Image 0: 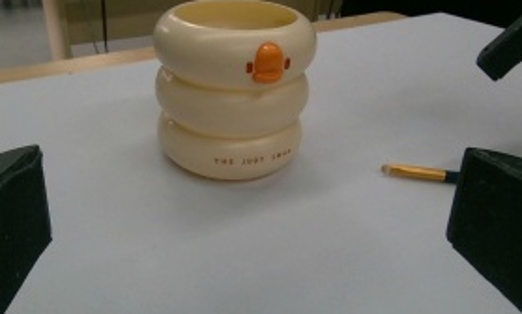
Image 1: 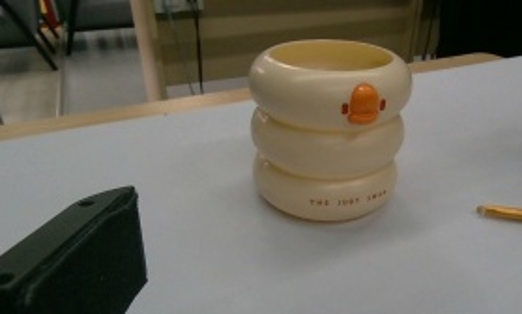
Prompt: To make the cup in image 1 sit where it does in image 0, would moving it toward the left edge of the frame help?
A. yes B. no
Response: A

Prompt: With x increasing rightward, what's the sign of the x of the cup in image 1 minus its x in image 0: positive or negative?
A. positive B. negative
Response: A

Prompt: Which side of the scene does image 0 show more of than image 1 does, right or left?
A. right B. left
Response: A

